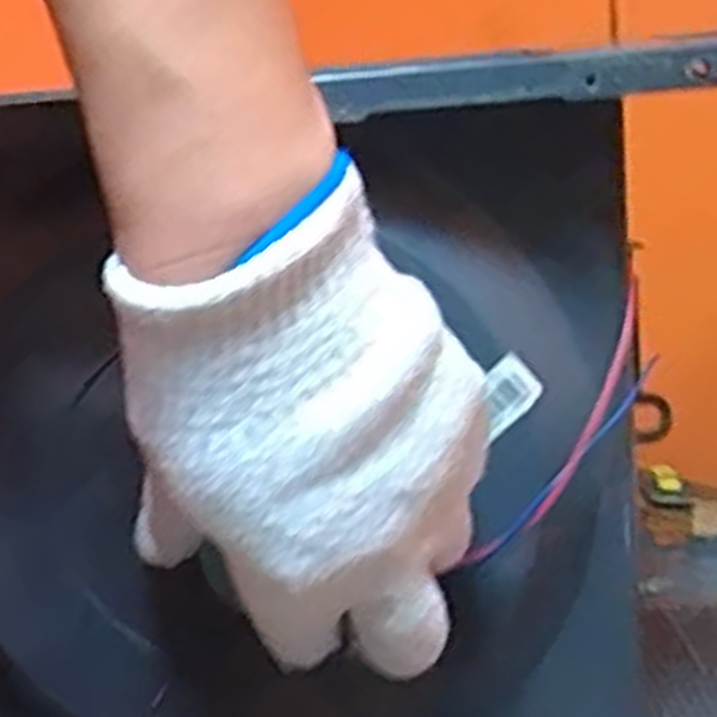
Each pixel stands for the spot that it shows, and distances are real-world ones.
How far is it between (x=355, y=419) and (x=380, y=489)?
0.074 feet

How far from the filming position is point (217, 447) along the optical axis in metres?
0.298

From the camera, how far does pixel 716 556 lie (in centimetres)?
61.4

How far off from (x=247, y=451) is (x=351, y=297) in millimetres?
49

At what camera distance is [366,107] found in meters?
0.342

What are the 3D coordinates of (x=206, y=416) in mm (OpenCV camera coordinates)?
(-40, 15, 296)

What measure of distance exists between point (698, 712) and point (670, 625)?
0.072 meters

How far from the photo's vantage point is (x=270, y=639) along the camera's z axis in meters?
0.356

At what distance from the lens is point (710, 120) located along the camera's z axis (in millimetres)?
568

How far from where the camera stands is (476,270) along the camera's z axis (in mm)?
382

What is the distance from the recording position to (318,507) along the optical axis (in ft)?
0.995

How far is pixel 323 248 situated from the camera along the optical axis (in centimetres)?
29.0

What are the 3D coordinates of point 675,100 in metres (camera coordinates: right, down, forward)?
(0.162, -0.133, 0.573)

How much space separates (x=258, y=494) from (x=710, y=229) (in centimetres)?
43.3

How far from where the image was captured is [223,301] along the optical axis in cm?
27.7

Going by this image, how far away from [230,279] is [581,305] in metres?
0.161

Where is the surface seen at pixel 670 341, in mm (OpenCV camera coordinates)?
(206, -13, 758)

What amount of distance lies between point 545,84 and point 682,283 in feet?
1.305
